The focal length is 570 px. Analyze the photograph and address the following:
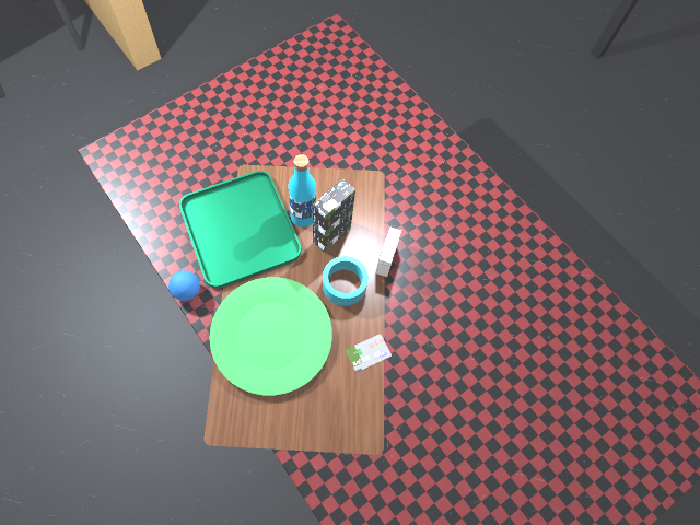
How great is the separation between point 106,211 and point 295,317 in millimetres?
1159

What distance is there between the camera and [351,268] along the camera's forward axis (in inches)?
50.52

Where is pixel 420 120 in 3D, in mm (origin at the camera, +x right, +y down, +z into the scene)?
(181, -366, 1481)

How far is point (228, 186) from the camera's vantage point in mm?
1365

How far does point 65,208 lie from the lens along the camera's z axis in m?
2.04

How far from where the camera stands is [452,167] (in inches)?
56.17

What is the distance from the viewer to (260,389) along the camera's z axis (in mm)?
1160

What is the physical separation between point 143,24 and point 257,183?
1216 millimetres

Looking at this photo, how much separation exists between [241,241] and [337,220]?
9.64 inches

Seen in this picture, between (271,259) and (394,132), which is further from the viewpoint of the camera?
(394,132)

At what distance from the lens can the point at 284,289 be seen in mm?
1256

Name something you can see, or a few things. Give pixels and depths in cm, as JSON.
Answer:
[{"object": "ball", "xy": [184, 286], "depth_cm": 119.1}, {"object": "tray", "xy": [240, 229], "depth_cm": 132.0}, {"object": "card", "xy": [368, 352], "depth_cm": 122.0}]

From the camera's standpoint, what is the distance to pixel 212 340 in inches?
47.06

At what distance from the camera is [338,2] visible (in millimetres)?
2527

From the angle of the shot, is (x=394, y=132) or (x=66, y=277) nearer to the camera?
(x=394, y=132)

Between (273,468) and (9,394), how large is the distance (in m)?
0.89

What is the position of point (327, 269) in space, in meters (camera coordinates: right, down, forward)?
(-0.050, 0.016, 1.242)

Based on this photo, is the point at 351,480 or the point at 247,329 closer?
the point at 351,480
